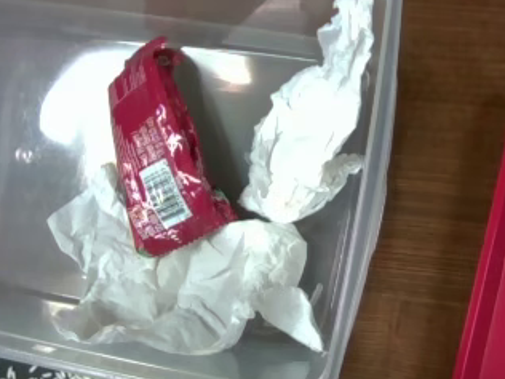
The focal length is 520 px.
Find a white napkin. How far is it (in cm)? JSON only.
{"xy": [174, 303], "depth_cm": 26.4}
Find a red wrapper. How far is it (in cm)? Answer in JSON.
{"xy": [179, 210], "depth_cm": 26.3}
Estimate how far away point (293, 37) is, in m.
0.295
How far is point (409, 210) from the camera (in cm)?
28.7
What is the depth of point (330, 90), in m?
0.253
